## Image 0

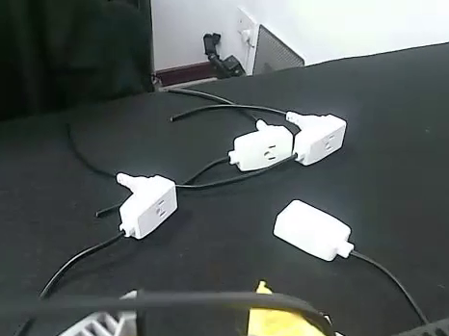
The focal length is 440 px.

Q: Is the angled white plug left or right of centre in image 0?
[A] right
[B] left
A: [A]
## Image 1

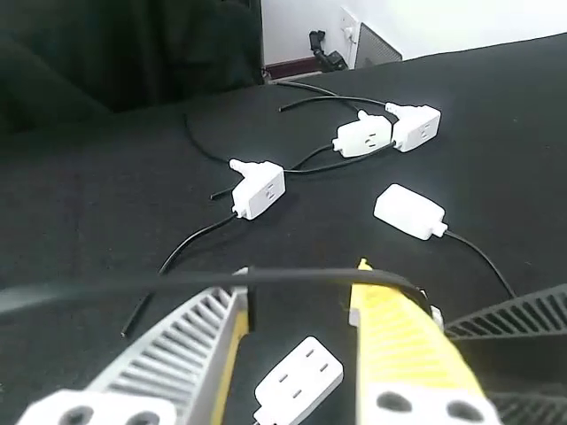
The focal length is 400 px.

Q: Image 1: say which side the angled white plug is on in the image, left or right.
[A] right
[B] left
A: [A]
